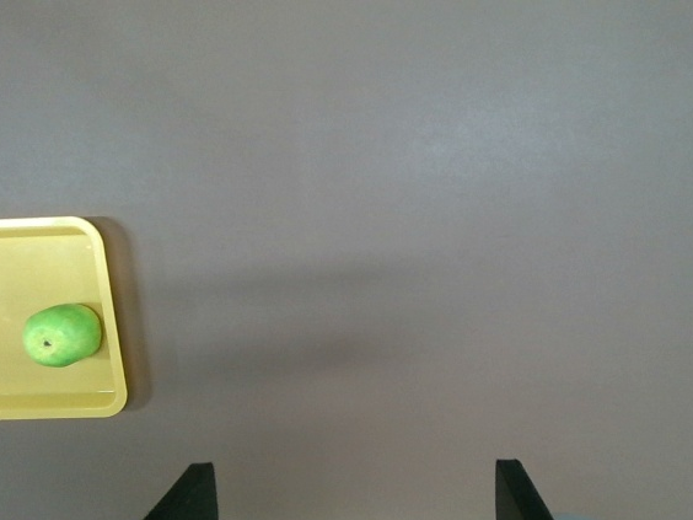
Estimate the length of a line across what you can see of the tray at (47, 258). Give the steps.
True size: about 26.2 cm
Edge pixels: (59, 218), (59, 417)
Size in pixels = 417 - 218 = 199 px
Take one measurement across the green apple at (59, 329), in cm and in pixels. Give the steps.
True size: about 7.1 cm
Edge pixels: (51, 308), (73, 362)
Size in pixels = sqrt((73 - 51)^2 + (362 - 308)^2) = 58 px
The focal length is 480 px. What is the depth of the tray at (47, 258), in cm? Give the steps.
Distance = focal length * true size / size in pixels = 480 * 26.2 / 199 = 63.2 cm
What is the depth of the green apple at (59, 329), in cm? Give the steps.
Distance = focal length * true size / size in pixels = 480 * 7.1 / 58 = 58.8 cm
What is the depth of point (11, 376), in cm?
64.9
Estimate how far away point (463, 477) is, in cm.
65.2
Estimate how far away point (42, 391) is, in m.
0.650
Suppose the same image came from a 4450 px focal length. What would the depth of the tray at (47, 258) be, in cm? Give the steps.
Distance = focal length * true size / size in pixels = 4450 * 26.2 / 199 = 585.9 cm
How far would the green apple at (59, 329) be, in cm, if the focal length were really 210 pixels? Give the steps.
Distance = focal length * true size / size in pixels = 210 * 7.1 / 58 = 25.7 cm
